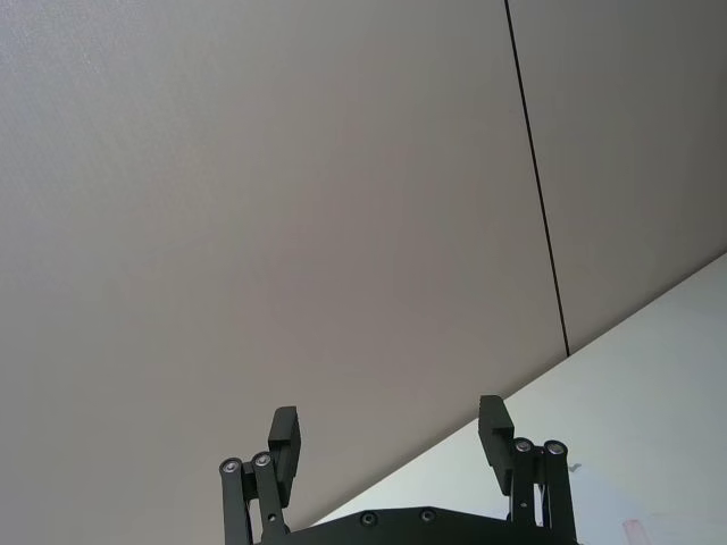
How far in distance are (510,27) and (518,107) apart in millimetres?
72

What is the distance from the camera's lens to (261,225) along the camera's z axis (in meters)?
0.35

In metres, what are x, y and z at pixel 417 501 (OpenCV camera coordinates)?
(0.046, 0.207, 0.390)

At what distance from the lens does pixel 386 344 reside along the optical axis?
421 mm

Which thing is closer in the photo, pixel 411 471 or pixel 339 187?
pixel 339 187

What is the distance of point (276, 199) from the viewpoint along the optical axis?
0.35m

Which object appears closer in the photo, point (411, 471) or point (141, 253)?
point (141, 253)

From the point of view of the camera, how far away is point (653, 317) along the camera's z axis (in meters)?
0.54

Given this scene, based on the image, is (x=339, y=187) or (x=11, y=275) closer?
(x=11, y=275)

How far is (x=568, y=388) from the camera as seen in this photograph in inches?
18.41

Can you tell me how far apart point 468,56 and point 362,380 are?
1.026 ft

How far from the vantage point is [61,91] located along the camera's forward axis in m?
0.28

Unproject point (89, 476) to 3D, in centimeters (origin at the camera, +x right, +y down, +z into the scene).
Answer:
(-20.6, 15.7, 33.1)

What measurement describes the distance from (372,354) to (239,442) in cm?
13.7

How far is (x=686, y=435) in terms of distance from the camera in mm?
367

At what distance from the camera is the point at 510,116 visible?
434 millimetres

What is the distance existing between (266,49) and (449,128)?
173mm

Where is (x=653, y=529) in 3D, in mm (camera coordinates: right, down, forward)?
(196, 180, 302)

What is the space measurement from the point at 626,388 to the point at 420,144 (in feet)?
1.03

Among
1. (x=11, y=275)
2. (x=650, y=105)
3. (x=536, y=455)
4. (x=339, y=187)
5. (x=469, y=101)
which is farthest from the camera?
(x=650, y=105)

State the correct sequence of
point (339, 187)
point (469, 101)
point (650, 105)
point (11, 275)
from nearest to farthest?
point (11, 275)
point (339, 187)
point (469, 101)
point (650, 105)

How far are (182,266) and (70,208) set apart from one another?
8.1 cm

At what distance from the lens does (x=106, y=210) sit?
307mm
